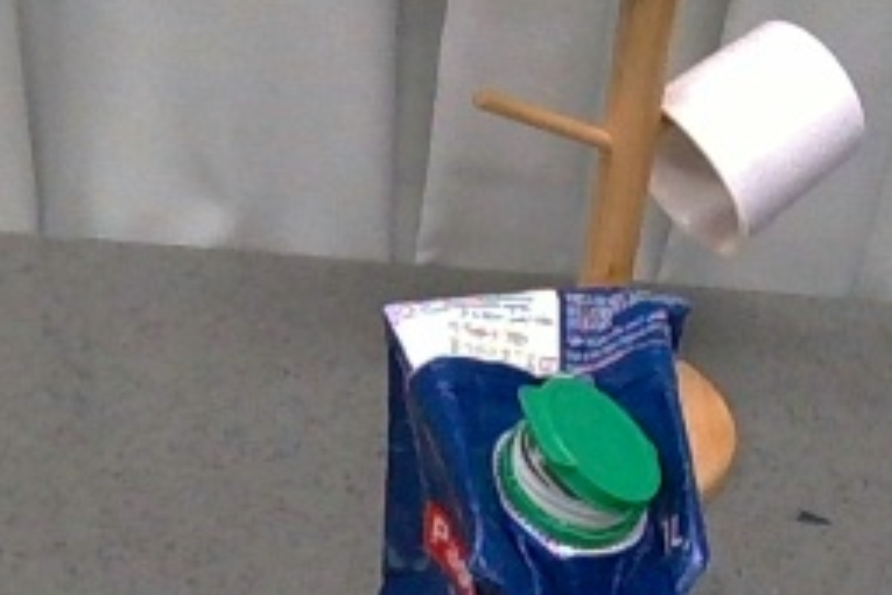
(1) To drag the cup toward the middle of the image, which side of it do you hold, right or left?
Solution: left
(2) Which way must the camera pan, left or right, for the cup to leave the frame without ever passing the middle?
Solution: left
